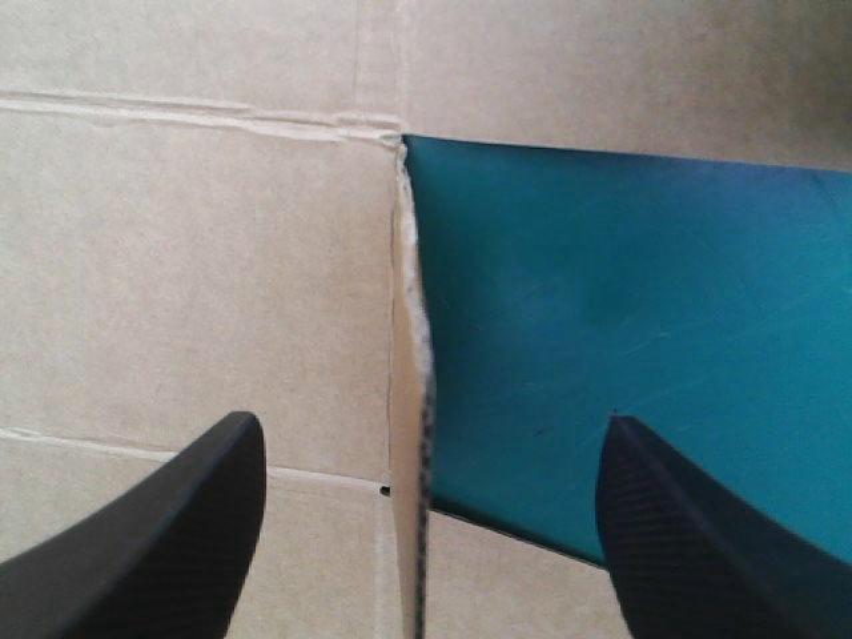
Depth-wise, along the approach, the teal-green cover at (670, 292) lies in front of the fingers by 0.04m.
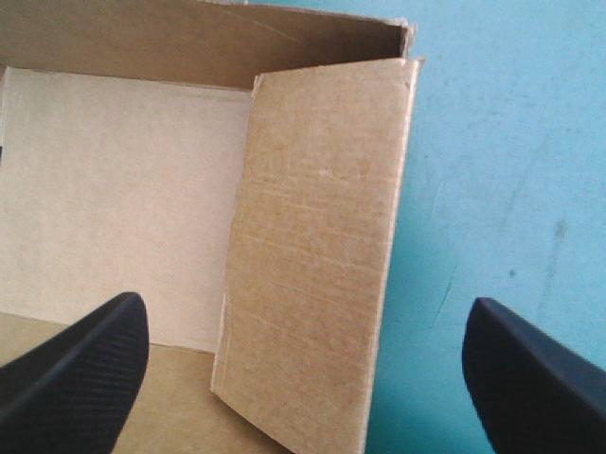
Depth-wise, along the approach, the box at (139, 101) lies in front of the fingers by 0.22m.
